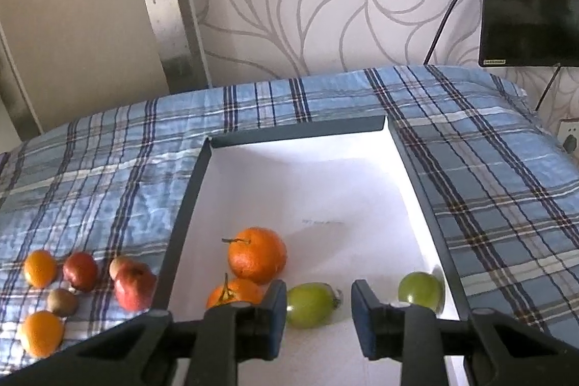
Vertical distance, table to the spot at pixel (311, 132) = 3.0 centimeters.
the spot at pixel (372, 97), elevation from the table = 0.0 centimeters.
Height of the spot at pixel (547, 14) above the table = 8.0 centimeters.
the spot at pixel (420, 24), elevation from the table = 3.5 centimeters.
